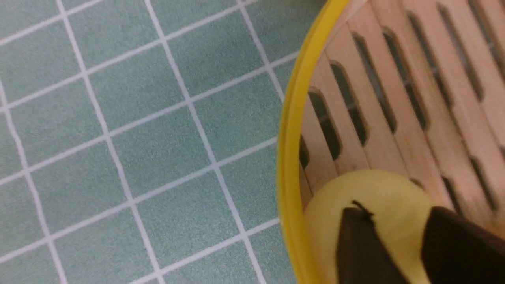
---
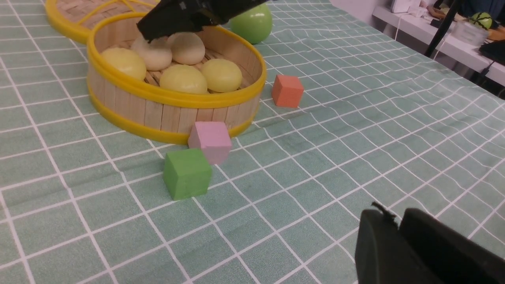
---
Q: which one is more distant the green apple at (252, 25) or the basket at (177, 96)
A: The green apple.
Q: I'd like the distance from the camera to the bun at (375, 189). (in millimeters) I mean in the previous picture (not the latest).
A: 131 millimeters.
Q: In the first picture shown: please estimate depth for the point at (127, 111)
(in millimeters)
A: 201 millimeters.
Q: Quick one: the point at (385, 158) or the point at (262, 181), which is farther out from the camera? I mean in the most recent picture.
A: The point at (385, 158).
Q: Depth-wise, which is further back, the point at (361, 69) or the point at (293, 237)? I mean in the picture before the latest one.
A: The point at (361, 69).
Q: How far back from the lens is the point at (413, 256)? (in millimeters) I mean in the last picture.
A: 90 millimeters.
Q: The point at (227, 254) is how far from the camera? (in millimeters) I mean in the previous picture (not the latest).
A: 186 millimeters.
